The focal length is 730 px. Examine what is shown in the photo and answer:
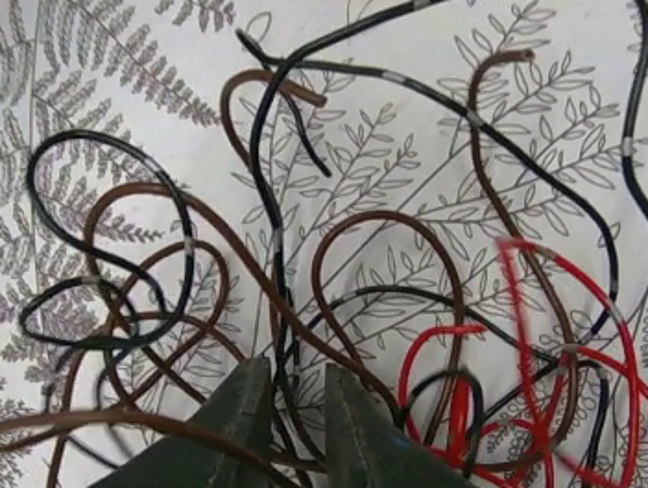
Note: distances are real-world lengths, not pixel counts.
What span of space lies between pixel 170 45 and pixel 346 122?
0.145 ft

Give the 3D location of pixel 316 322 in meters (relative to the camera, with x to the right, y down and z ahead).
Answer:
(-0.002, 0.017, 0.157)

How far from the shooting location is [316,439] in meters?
0.159

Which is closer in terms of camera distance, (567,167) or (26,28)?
(567,167)

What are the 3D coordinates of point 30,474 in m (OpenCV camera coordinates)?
(-0.075, 0.059, 0.179)

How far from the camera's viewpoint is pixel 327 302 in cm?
15.7

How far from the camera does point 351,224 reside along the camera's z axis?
155 mm

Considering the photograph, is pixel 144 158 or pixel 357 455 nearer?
pixel 357 455

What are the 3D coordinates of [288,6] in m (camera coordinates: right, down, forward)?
(-0.008, -0.050, 0.157)

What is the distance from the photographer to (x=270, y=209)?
6.28 inches

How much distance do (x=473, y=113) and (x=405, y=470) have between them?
83 millimetres

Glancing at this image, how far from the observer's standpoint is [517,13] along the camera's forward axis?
0.145 metres

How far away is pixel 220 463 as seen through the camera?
89 millimetres

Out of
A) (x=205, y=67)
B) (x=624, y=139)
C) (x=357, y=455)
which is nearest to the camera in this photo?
(x=357, y=455)

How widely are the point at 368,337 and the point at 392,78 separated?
0.178ft

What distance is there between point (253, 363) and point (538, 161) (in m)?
0.068

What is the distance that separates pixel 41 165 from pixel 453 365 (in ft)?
0.352

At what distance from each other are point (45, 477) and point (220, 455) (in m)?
0.109

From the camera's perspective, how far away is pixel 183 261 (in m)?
0.165

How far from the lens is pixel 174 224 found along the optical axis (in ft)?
0.543

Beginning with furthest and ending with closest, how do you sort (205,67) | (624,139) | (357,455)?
(205,67), (624,139), (357,455)

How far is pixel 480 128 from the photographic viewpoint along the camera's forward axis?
14.7 centimetres
